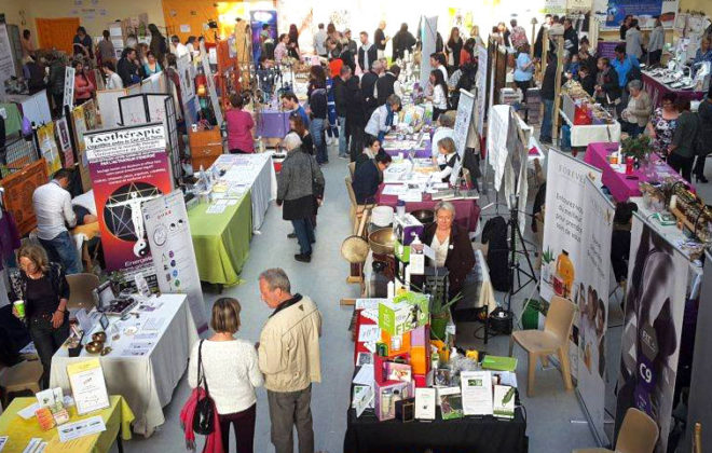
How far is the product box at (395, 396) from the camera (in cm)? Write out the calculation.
Edge pixels: (394, 383), (394, 418)
Actual span ≈ 19.5 cm
Apparent span = 418 - 383 = 35 px
Focal length ≈ 710 px
Depth = focal length × actual span / apparent span = 710 × 19.5 / 35 = 395.6 cm
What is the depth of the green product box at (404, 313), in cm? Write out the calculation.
Edge pixels: (378, 313), (430, 313)
Actual span ≈ 29.3 cm
Apparent span = 430 - 378 = 52 px
Depth = focal length × actual span / apparent span = 710 × 29.3 / 52 = 400.1 cm
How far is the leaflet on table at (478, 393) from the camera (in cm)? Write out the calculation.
Edge pixels: (476, 370), (476, 415)
Actual span ≈ 24.9 cm
Apparent span = 415 - 370 = 45 px
Depth = focal length × actual span / apparent span = 710 × 24.9 / 45 = 392.9 cm
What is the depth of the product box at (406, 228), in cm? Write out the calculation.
Edge pixels: (407, 212), (407, 245)
Actual span ≈ 24.2 cm
Apparent span = 245 - 212 = 33 px
Depth = focal length × actual span / apparent span = 710 × 24.2 / 33 = 520.7 cm
